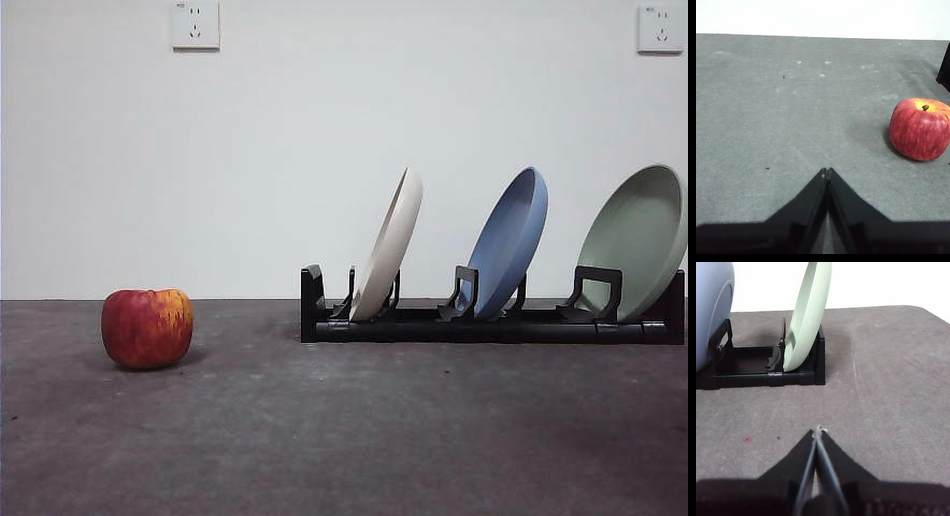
Query: find the forward offset of the blue plate at (701, 315) from the fingertips along the approach axis
Result: 193 mm
Query: Up or down, and how much, to bring the fingers in line with the blue plate at (701, 315) in the wrist camera picture?
Result: 50 mm up
Query: What's the along-axis gap between the gripper tips and the pale green plate at (807, 317)?
Result: 188 mm
